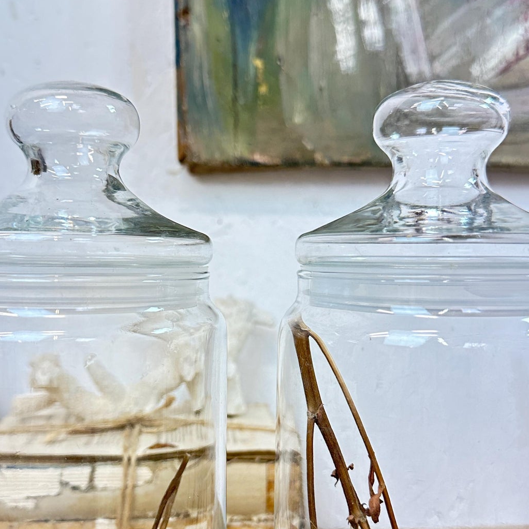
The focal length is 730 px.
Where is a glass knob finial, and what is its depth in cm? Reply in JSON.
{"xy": [441, 117], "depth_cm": 27.1}
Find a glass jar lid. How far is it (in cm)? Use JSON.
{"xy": [442, 195], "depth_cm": 27.5}
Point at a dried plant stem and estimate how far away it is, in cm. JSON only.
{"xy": [384, 493], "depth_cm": 27.8}
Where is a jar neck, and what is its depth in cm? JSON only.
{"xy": [441, 293], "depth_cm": 27.2}
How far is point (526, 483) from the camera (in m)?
0.287
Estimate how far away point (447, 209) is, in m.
0.269
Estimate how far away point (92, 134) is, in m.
0.280
